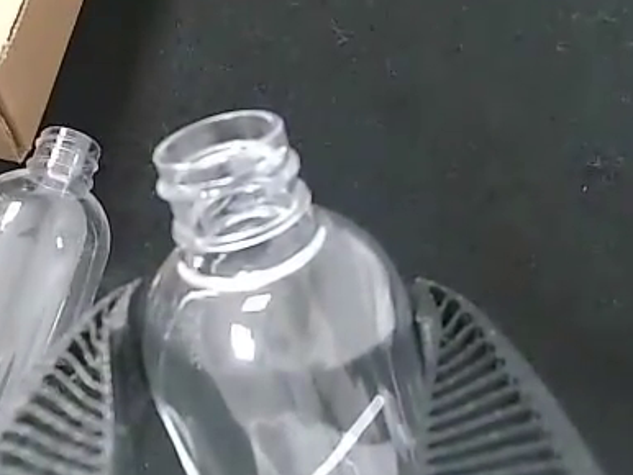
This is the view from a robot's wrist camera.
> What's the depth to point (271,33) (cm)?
26.9 centimetres.
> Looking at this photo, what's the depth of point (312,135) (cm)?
25.6 centimetres.
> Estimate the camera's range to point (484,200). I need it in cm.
25.4 centimetres.
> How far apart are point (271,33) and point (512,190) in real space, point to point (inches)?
4.0 inches.
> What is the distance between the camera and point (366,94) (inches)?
10.4 inches.
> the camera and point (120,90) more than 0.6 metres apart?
No.
